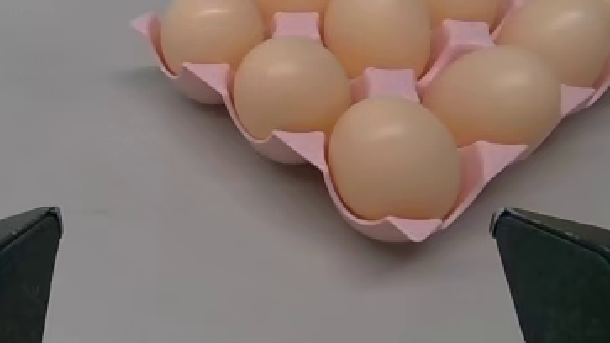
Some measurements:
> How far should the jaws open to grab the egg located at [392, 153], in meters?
0.038 m
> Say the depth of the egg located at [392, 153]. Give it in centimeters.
19.1 cm
